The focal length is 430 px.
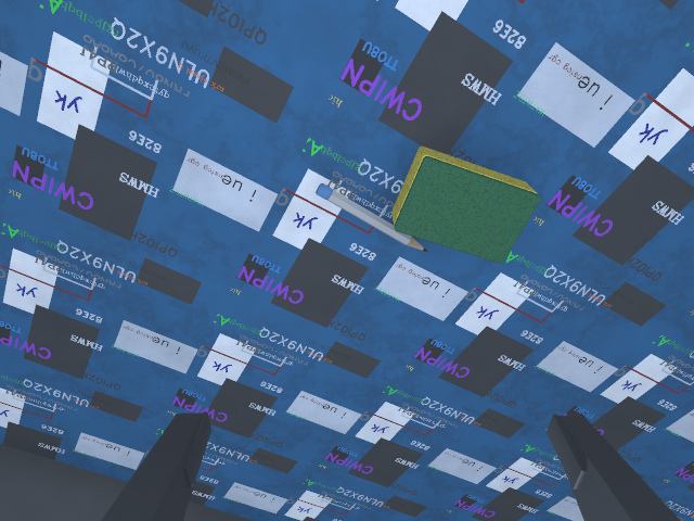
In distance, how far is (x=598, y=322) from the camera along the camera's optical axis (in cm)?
42.4

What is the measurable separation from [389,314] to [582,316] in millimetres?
189

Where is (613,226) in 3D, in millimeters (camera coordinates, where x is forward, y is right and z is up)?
(370, 230, 30)

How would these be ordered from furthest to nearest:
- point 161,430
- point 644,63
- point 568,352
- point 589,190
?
point 161,430 > point 568,352 > point 589,190 > point 644,63

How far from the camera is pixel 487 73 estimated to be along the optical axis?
30.9cm

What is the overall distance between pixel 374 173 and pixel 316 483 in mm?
431

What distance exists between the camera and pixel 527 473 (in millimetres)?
550

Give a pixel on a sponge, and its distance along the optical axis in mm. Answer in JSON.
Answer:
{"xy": [463, 205], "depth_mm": 327}

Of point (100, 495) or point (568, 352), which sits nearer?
point (568, 352)

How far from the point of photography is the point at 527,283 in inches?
15.79

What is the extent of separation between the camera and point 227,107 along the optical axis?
0.323 metres

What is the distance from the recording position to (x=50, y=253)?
390 mm

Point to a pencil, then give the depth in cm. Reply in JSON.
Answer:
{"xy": [365, 216], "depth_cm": 35.7}

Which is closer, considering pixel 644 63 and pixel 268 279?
pixel 644 63

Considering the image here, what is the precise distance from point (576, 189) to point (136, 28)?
0.355 metres

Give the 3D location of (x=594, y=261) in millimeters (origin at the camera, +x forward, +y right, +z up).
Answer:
(388, 225, 0)

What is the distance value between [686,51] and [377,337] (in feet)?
1.097

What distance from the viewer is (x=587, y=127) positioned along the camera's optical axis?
32.8cm

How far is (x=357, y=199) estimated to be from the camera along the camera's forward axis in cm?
36.0
